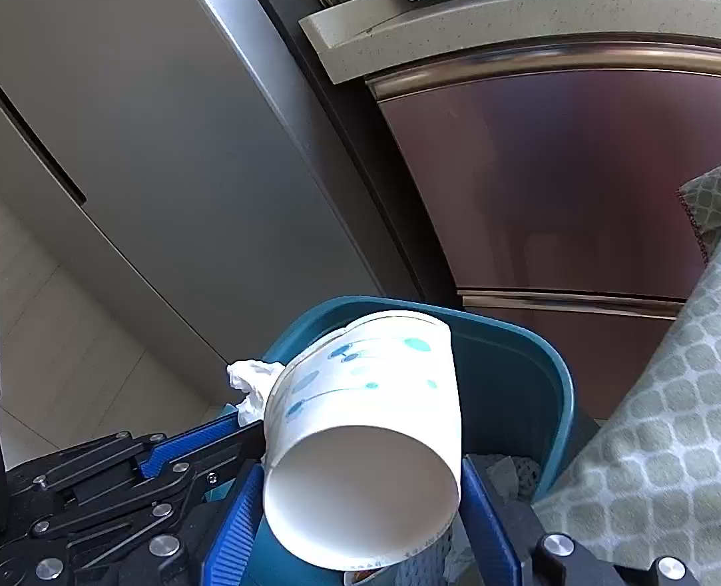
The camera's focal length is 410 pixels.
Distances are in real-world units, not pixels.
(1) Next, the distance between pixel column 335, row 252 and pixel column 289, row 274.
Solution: 9.9 centimeters
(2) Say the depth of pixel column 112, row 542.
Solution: 9.0 centimeters
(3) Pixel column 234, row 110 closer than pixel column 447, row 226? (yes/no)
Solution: Yes
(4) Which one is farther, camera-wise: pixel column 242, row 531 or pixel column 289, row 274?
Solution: Pixel column 289, row 274
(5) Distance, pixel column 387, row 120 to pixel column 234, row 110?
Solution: 16.2 centimeters
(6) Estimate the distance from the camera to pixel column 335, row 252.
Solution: 47.9 centimeters
